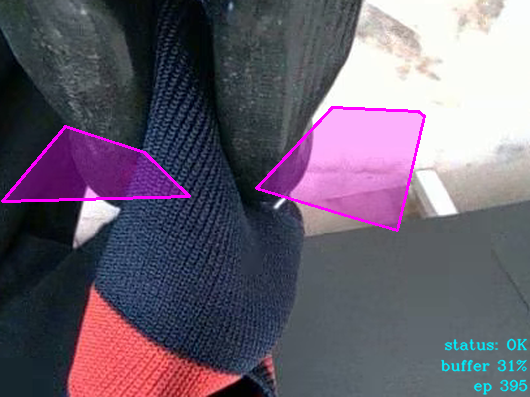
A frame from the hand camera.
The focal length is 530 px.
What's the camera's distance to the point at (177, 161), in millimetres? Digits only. 65
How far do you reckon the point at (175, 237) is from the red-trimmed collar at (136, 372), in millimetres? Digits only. 18
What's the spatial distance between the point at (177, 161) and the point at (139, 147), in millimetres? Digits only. 6
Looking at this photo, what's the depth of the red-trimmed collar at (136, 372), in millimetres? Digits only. 65
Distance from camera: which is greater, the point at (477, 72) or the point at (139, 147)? point at (477, 72)
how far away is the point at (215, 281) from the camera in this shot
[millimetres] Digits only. 67
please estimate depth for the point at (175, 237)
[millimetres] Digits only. 65
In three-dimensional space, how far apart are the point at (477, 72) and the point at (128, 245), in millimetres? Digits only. 976
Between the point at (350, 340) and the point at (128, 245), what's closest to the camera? point at (128, 245)
